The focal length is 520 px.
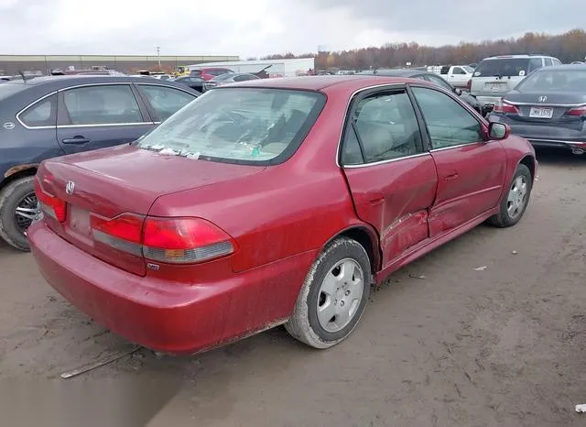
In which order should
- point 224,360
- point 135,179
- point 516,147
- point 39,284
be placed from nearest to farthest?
point 135,179, point 224,360, point 39,284, point 516,147

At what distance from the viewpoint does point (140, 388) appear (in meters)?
2.85

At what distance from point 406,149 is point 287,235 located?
4.53 ft

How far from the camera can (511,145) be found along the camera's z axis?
4914 mm

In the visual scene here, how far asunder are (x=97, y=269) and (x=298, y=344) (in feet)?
4.30

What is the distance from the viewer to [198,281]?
7.84 feet

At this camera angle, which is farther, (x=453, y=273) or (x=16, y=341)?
(x=453, y=273)

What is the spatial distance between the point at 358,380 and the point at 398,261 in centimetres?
102

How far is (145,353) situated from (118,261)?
0.87 m

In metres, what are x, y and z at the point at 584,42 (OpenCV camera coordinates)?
(28.93, -16.94, 51.47)

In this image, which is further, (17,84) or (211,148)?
(17,84)

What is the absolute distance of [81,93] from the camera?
5.16 metres

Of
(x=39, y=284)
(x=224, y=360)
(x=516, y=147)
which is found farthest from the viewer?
(x=516, y=147)

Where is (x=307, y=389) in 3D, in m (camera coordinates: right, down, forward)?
(0.08, 0.95, 2.81)

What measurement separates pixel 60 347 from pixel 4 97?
2.73 m

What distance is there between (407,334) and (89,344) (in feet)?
6.63

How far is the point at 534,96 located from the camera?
8.08 m

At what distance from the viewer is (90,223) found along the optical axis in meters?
2.69

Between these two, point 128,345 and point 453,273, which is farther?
point 453,273

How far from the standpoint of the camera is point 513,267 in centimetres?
436

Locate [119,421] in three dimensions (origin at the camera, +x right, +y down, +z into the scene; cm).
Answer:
(-88, 105, 262)

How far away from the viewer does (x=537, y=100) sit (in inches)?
316

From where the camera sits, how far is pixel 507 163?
15.7 ft
